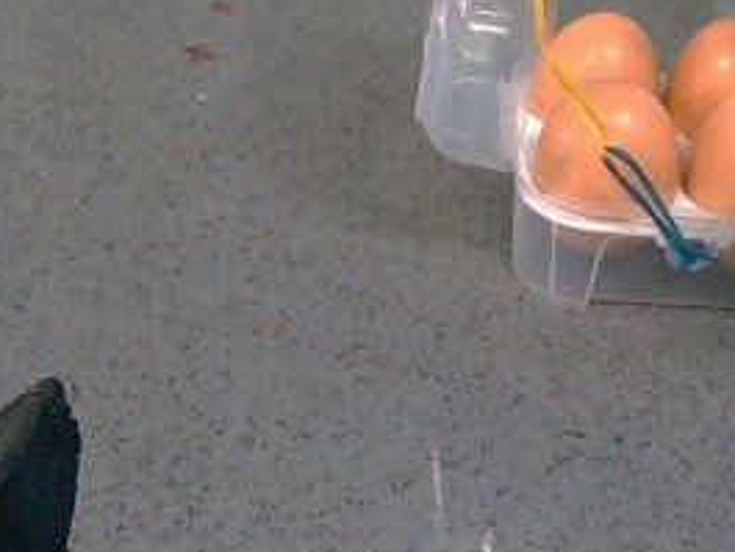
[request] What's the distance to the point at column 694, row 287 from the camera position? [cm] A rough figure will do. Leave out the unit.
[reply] 32
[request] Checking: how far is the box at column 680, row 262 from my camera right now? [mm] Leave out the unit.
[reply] 310
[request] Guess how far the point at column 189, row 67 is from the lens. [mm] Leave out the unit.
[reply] 449
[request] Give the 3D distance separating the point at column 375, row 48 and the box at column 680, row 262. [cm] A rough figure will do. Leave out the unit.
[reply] 20
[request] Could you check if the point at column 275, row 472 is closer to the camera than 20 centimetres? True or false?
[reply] false
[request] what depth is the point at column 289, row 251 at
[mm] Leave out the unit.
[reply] 350
